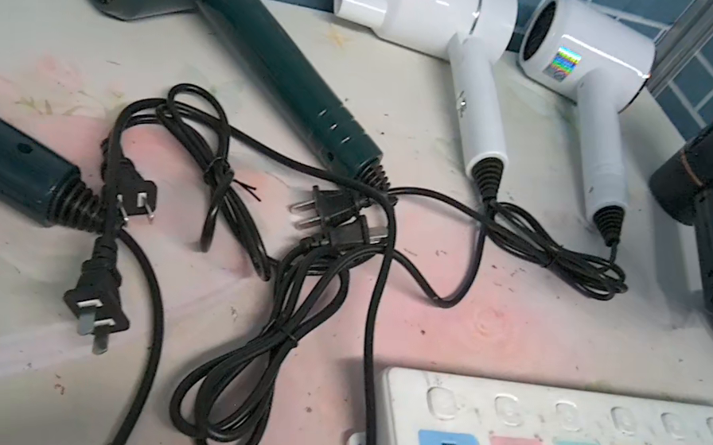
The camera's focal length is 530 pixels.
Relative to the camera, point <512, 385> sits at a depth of 27.8 cm.
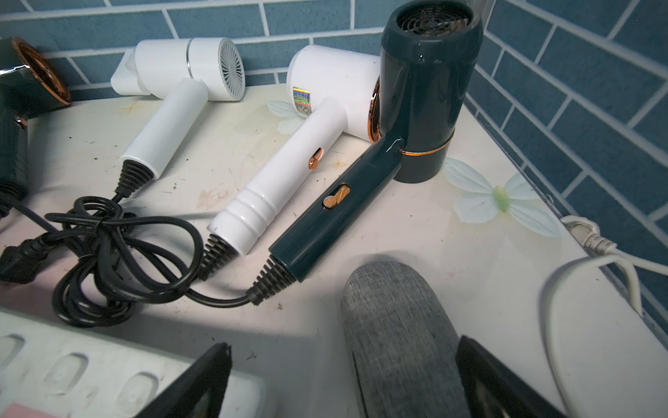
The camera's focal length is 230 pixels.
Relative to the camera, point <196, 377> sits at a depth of 7.4 cm.
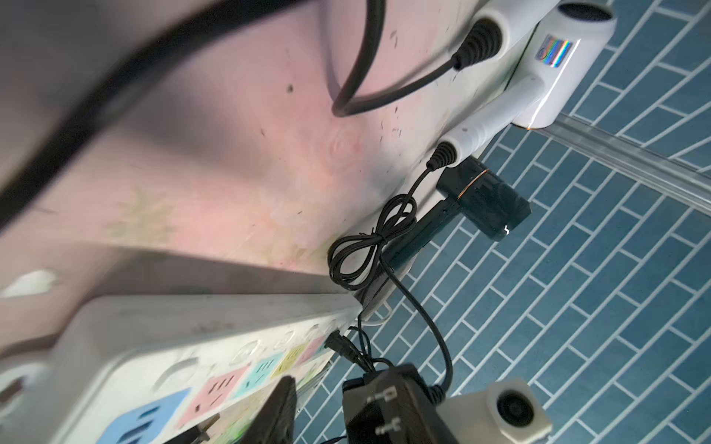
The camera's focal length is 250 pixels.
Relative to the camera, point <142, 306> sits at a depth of 9.5 cm.
